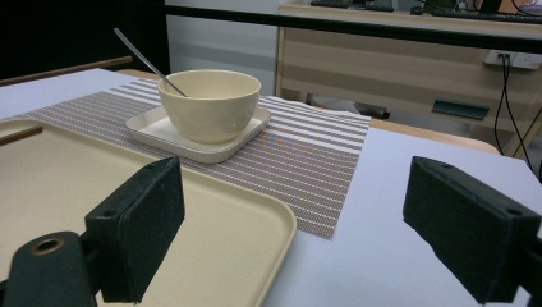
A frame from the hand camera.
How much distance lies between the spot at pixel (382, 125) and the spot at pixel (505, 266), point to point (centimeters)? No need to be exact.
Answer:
43
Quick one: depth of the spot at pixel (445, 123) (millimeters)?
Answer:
1293
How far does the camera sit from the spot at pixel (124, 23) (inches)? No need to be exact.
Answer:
48
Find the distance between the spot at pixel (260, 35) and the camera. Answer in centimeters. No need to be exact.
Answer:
146
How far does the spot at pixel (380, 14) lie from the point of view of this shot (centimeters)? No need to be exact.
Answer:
120
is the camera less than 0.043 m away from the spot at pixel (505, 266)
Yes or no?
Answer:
no
